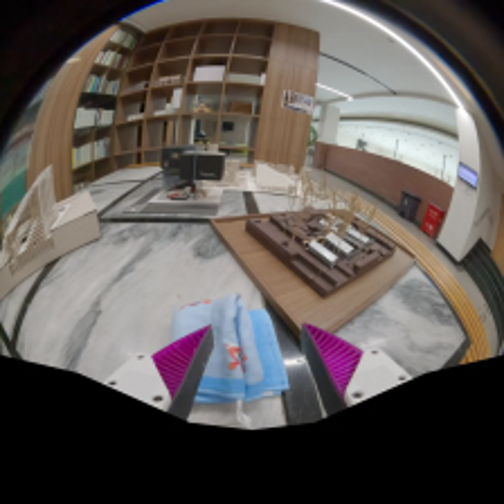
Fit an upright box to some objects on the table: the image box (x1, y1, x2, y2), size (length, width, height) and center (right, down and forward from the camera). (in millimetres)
- wooden board: [212, 214, 414, 335], [583, 424, 20], [235, -23, 528] mm

